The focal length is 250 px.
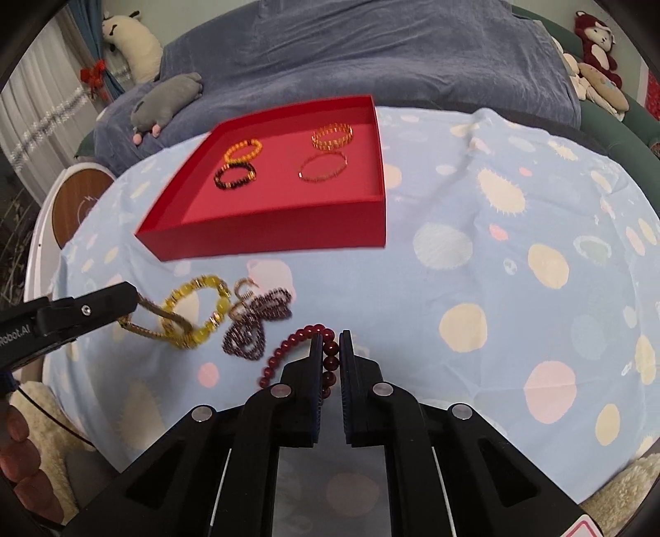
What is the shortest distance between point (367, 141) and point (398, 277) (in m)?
0.205

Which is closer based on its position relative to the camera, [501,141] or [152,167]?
[501,141]

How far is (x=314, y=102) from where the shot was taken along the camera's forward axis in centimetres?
29.7

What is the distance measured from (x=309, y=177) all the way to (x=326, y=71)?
31.12 inches

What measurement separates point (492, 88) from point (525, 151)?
67.0cm

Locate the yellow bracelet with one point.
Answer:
(198,307)

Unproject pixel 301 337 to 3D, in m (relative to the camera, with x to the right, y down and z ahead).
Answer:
(-0.019, 0.037, 0.159)

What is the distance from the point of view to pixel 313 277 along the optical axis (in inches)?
7.55

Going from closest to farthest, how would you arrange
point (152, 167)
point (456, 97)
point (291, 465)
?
point (291, 465) < point (152, 167) < point (456, 97)

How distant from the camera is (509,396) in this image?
4.64 inches

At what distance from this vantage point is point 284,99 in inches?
28.01

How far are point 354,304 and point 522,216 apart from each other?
18.4 centimetres

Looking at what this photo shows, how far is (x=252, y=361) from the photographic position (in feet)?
0.539

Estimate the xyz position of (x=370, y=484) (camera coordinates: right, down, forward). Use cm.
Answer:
(2.2, 11.6, 10.9)

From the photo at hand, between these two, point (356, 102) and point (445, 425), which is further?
point (356, 102)

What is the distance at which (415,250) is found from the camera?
18.9cm

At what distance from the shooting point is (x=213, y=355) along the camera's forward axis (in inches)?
6.75

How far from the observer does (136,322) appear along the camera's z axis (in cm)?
19.9
